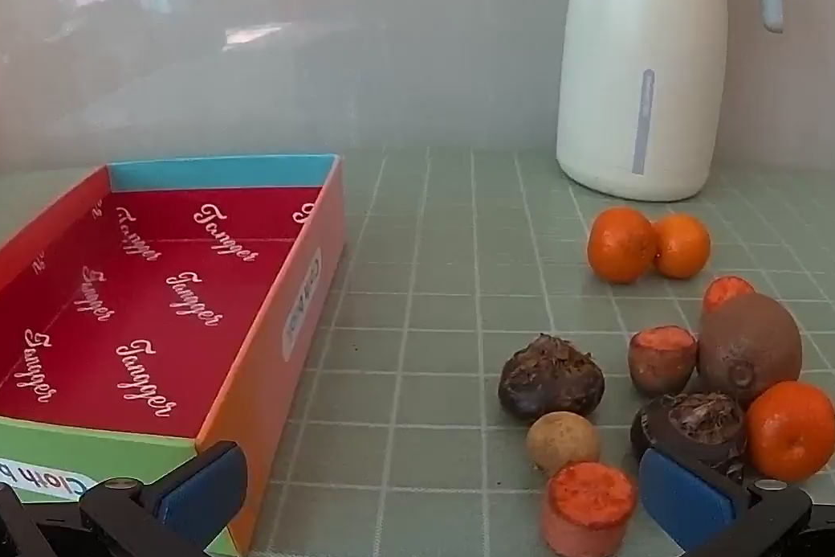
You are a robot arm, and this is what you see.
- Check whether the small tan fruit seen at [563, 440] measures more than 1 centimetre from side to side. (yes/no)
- yes
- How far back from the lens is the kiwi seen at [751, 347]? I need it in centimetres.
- ~22.1 centimetres
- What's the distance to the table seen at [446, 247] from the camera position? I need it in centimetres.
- ~36.6 centimetres
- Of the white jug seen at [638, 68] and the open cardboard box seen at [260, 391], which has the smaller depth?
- the open cardboard box
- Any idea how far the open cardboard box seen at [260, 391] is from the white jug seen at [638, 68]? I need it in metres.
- ~0.327 metres
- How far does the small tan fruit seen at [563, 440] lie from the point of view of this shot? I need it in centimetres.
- ~20.0 centimetres
